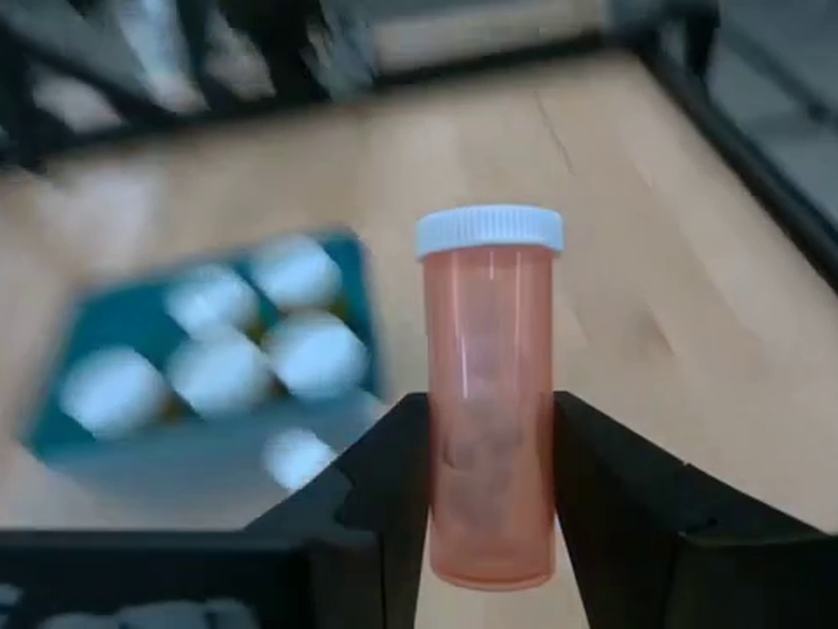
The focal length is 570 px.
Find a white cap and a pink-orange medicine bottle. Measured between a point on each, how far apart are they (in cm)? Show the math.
White cap: at (491, 231), depth: about 9.1 cm
Pink-orange medicine bottle: at (487, 411), depth: about 9.6 cm
Gap across the image: about 3.0 cm
Depth gap = 9.6 - 9.1 = 0.5 cm
Straight-line distance = sqrt(gap across the image^2 + depth gap^2) = sqrt(3.0^2 + 0.5^2) = 3.0 cm
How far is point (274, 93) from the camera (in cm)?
59.3
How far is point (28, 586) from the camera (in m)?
0.04
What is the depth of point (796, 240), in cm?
37.5
